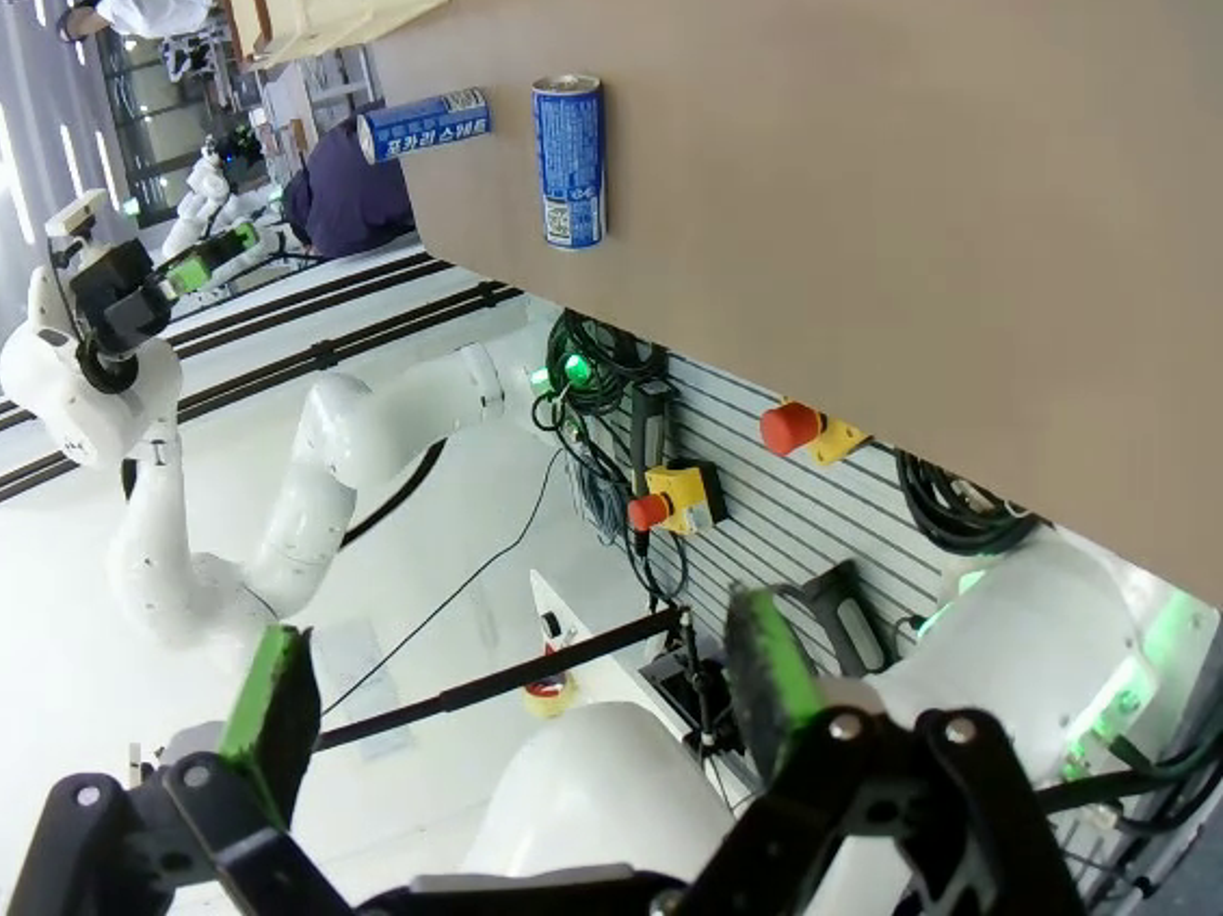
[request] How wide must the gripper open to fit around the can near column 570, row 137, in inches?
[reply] Around 2 in across.
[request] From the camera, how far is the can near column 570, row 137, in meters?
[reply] The can near column 570, row 137 sits about 0.56 m away.
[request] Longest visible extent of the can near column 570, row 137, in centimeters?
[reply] Approximately 14 cm.
